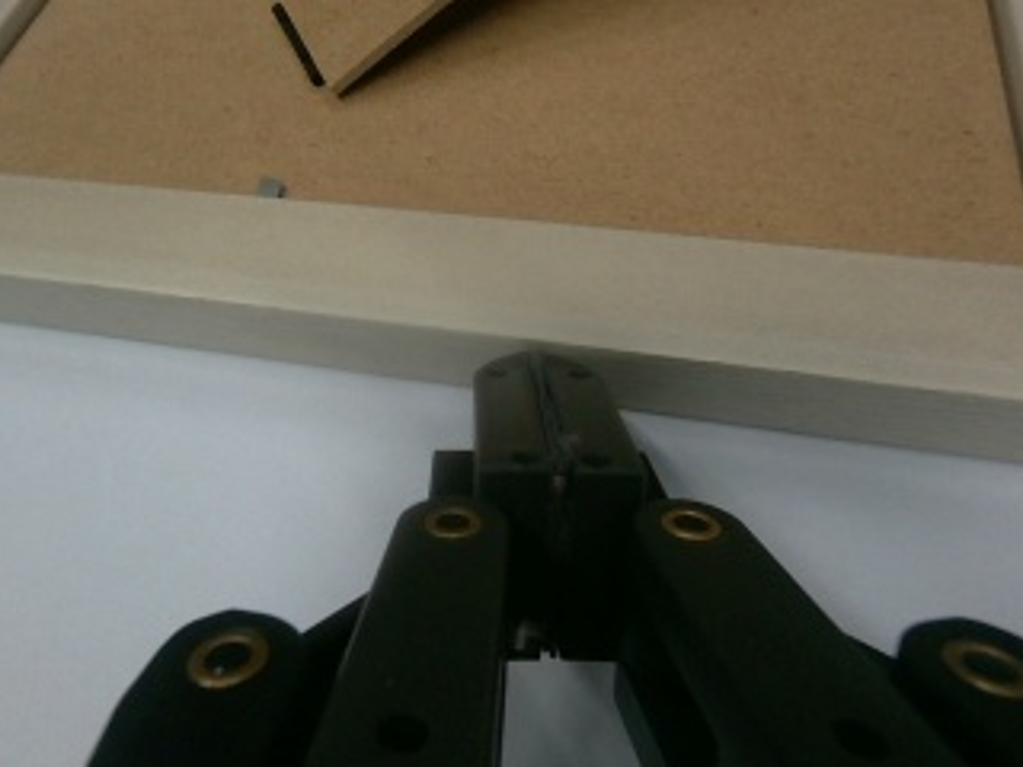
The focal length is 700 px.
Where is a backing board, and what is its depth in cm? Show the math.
Pixel: (618, 113)
Opposite edges: (21, 44), (1011, 134)
Apparent span = √((1011 − 21)² + (134 − 44)²) = 994 px
Real span ≈ 27.2 cm
Depth = focal length × real span / apparent span = 700 × 27.2 / 994 = 19.2 cm
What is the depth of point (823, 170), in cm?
16.2
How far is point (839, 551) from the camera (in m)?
0.11
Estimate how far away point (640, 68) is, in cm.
18.5
